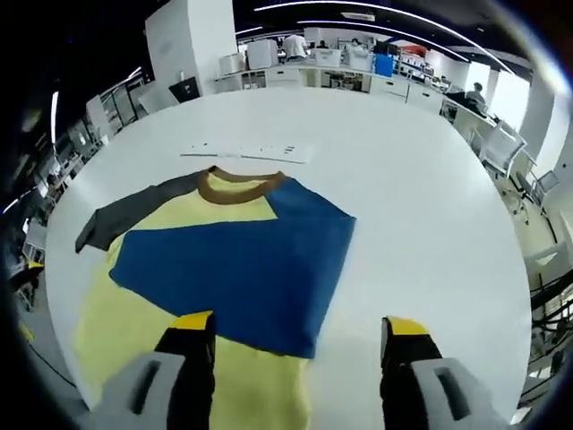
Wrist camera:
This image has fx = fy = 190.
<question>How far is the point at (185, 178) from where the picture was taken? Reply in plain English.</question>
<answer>About 11.2 inches.</answer>
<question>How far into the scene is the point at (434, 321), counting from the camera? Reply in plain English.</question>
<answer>It's about 5.3 inches away.</answer>
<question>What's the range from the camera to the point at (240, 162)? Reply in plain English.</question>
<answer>About 11.8 inches.</answer>
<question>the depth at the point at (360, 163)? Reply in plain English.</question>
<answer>Depth: 11.1 inches.</answer>
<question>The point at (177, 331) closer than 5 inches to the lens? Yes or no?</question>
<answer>Yes.</answer>
